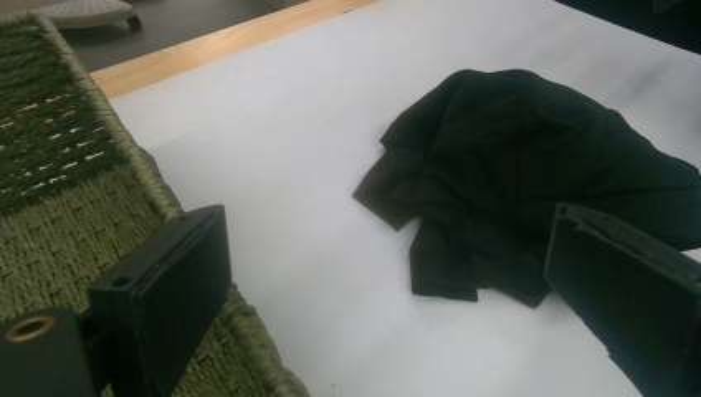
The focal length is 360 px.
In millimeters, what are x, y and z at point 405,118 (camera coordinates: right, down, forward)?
(48, -67, 302)

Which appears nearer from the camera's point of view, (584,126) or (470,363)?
(470,363)

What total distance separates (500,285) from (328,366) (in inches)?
4.82

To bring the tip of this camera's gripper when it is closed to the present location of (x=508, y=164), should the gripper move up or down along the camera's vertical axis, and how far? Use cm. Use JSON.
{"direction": "up", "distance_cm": 2.8}

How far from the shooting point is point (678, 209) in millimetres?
214

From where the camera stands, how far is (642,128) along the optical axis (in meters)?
0.352

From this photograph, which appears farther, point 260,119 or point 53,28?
point 260,119

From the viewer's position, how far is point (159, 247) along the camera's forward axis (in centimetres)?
7.0

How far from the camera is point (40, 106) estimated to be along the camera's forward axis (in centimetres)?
23.3

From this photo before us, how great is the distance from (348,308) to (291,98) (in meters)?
0.223

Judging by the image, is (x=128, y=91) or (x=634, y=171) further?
(x=128, y=91)

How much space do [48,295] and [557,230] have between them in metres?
0.272

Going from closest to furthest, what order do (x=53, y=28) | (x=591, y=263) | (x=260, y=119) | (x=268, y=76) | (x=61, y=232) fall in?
(x=591, y=263), (x=53, y=28), (x=61, y=232), (x=260, y=119), (x=268, y=76)

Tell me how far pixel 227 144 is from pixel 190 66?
6.61 inches

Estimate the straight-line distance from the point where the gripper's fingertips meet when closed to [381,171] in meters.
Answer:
0.185

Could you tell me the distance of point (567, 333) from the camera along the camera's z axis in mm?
218

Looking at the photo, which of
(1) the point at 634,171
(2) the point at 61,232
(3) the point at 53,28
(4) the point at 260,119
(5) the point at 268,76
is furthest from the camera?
(5) the point at 268,76

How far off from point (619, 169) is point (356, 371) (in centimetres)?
20.3

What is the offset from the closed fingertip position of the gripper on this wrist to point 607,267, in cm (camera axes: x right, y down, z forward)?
(4.3, 0.8, -3.9)

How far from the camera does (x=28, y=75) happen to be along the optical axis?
0.220 m

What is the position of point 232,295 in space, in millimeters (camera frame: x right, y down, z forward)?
(-32, 27, 99)

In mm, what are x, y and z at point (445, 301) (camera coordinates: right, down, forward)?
(62, 66, 228)

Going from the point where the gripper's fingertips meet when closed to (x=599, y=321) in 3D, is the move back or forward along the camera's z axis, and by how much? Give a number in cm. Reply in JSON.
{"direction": "back", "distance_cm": 3.6}

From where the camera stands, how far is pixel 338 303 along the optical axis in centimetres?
22.4

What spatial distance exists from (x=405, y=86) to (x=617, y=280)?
33.5 cm

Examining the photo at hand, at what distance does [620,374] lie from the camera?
8.08 inches

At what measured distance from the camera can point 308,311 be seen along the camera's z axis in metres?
0.220
